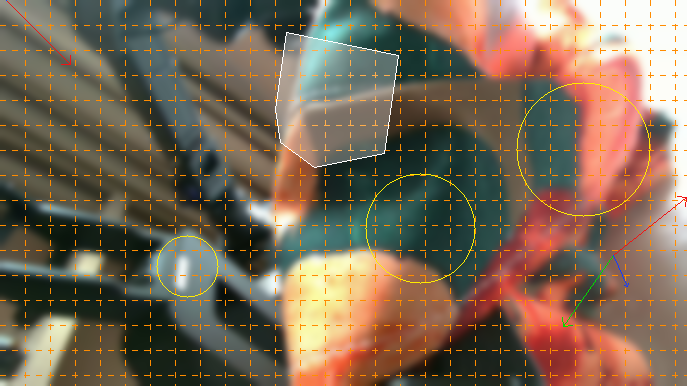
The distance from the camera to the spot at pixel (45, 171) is 1.65 m.
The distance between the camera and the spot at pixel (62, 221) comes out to 0.35 m.
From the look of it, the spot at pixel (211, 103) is 1.60 m from the camera.
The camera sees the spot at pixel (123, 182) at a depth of 1.70 m.
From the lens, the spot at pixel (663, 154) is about 0.34 m away.
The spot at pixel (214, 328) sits 0.39 m from the camera.
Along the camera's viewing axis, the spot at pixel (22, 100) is 1.45 m out.
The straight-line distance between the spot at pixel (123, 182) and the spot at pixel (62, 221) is 1.51 m.
